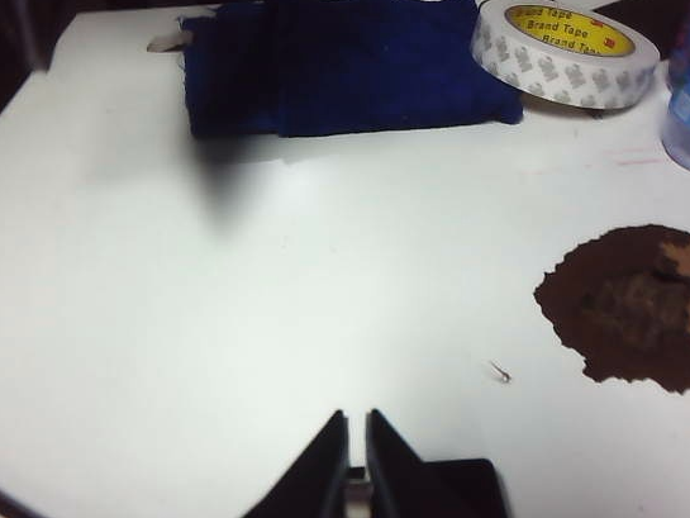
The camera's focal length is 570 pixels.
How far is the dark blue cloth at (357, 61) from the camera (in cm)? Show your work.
Real size: about 19.2 cm
Edge pixels: (187, 73), (470, 54)
Size in pixels = sqrt((470 - 187)^2 + (73 - 54)^2) = 284 px
Depth = focal length * real size / size in pixels = 570 * 19.2 / 284 = 38.5 cm
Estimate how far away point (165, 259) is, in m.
0.274
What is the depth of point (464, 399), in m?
0.212
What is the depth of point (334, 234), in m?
0.278
